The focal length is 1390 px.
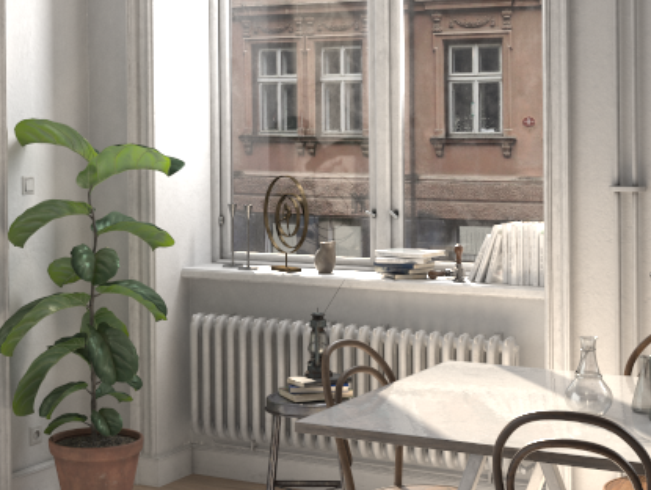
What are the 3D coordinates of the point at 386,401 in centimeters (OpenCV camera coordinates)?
(18, 46, 422)

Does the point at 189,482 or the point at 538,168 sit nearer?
the point at 538,168

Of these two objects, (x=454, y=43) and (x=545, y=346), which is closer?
(x=545, y=346)

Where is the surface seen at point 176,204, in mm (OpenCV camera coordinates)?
(-676, -181, 6285)

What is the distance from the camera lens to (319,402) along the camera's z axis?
18.0ft

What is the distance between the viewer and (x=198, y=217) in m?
6.45

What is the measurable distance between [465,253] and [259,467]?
133 cm

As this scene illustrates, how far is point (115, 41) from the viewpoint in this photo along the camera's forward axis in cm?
617

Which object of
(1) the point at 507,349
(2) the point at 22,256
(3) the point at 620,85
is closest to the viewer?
(3) the point at 620,85

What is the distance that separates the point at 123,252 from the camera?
20.5 feet

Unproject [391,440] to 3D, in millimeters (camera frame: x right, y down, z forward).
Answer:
(174, 520, 3805)

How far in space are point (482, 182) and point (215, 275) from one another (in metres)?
1.26

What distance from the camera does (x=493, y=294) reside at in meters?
5.65

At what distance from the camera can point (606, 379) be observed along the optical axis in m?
4.56

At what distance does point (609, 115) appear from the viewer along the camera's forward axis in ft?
16.9

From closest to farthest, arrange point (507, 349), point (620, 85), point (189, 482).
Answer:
point (620, 85) → point (507, 349) → point (189, 482)

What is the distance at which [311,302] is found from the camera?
20.1 ft

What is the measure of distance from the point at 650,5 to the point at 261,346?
87.5 inches

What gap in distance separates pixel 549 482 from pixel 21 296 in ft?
8.72

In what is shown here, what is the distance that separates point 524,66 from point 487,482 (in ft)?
5.62

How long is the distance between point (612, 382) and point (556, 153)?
108cm

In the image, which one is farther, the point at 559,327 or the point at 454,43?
the point at 454,43

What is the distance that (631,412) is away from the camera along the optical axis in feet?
13.3
